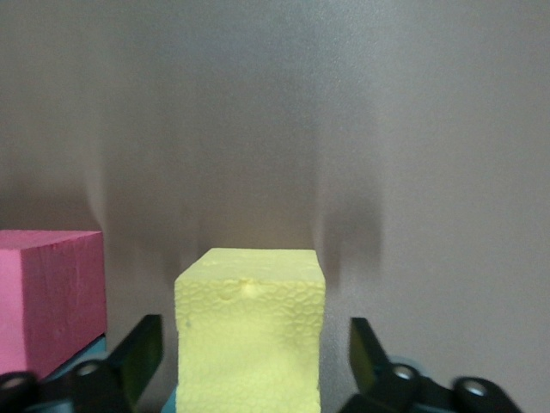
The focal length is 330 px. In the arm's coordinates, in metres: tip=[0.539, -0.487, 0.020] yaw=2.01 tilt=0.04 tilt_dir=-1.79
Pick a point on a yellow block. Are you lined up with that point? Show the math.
Yellow block: at (251, 305)
Where the gripper would land: (256, 336)
Gap right in the image: about 0.003 m
Gap up in the image: about 0.030 m
Image right, in the arm's axes = (cos(yaw), sin(yaw)) = (cos(2.01), sin(2.01)) = (-0.425, 0.905)
Image up, in the arm's axes = (-sin(yaw), cos(yaw)) = (-0.905, -0.425)
Move = gap right * image right + gap up * image up = 0.003 * (-0.425, 0.905) + 0.030 * (-0.905, -0.425) = (-0.028, -0.010) m
Goal = tip + move = (0.539, -0.487) + (-0.028, -0.010) = (0.511, -0.497) m
Distance to move = sqrt((-0.028)^2 + (-0.010)^2) = 0.030 m
Lined up (within 0.02 m)? 0.030 >= 0.02, so no
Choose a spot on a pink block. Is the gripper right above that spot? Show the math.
Pink block: at (52, 277)
Where the gripper would land: (256, 336)
Gap right in the image: about -0.091 m
Gap up in the image: about 0.034 m
Image right, in the arm's axes = (cos(yaw), sin(yaw)) = (cos(2.01), sin(2.01)) = (-0.425, 0.905)
Image up, in the arm's axes = (-sin(yaw), cos(yaw)) = (-0.905, -0.425)
Move = gap right * image right + gap up * image up = -0.091 * (-0.425, 0.905) + 0.034 * (-0.905, -0.425) = (0.008, -0.097) m
Goal = tip + move = (0.539, -0.487) + (0.008, -0.097) = (0.547, -0.584) m
Distance to move = sqrt(0.008^2 + (-0.097)^2) = 0.097 m
Lined up (within 0.02 m)? 0.097 >= 0.02, so no
